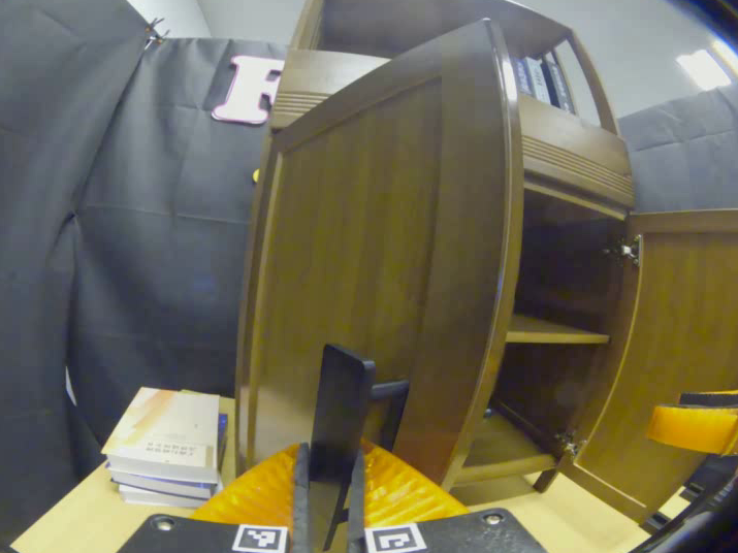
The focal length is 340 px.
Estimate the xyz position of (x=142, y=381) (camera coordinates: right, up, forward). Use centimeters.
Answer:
(-69.0, -37.5, 80.0)

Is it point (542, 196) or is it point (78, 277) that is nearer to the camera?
point (542, 196)

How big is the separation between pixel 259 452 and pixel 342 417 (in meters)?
0.274

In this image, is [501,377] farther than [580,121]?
Yes

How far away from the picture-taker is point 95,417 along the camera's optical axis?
0.703 m

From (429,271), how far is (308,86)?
36.3 cm

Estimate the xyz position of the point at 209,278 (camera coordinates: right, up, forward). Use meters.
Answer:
(-0.464, -0.005, 0.880)

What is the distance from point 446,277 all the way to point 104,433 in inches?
47.75

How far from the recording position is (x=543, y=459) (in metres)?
0.486

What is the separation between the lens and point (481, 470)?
47.9cm

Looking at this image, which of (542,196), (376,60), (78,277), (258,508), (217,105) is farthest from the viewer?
(217,105)

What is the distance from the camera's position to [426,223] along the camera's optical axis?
148 mm

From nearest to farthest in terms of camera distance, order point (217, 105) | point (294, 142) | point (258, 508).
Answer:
point (258, 508), point (294, 142), point (217, 105)

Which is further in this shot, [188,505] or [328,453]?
[188,505]

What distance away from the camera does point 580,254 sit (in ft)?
1.896

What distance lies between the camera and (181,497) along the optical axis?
342 mm

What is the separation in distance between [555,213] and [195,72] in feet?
4.103

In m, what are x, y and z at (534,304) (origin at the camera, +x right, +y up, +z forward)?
(0.405, -0.076, 0.732)

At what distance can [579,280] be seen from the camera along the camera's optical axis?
0.573 m

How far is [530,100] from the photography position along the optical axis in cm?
41.2

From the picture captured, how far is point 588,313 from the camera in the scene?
531 millimetres

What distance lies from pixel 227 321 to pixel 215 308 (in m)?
0.056

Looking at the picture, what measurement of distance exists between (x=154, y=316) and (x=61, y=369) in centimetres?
35.6
